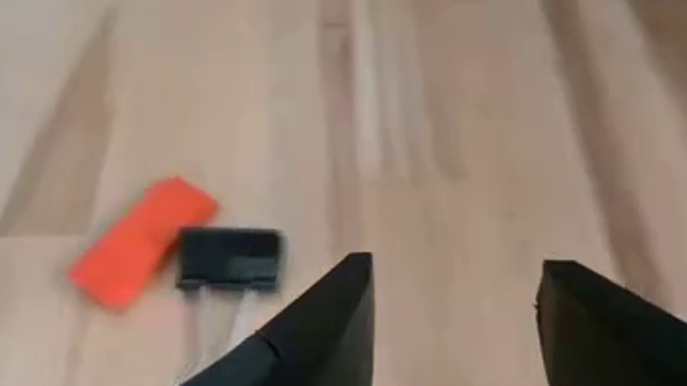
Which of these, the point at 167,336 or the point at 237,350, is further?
the point at 167,336

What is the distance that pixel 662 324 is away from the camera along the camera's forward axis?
73mm

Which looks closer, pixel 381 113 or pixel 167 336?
pixel 167 336

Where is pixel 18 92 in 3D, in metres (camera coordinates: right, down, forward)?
(-0.126, -0.040, 0.255)

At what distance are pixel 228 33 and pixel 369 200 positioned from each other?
10.2 centimetres

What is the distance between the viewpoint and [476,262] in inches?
8.31

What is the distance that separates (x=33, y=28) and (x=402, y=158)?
0.17 metres

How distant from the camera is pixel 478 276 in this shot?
0.684 feet

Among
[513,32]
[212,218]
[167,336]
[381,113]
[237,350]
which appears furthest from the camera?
[513,32]

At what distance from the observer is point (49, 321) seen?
0.20 meters

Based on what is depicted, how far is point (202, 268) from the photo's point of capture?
0.20m

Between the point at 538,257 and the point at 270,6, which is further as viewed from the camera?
the point at 270,6

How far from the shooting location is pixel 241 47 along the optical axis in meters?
0.27

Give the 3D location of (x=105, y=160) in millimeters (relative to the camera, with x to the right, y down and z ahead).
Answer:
(-86, -12, 238)

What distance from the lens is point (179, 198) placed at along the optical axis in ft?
0.72

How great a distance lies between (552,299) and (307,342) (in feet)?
0.13

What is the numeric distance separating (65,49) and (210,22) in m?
0.06

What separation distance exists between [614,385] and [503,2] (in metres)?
0.24

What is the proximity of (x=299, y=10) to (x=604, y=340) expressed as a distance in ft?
0.76

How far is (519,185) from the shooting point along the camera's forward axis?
0.23 metres

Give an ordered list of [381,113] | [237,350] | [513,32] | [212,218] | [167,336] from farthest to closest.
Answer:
[513,32], [381,113], [212,218], [167,336], [237,350]

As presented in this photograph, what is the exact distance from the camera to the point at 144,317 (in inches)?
8.06

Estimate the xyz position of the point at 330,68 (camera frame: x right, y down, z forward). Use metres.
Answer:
(-0.005, -0.051, 0.259)
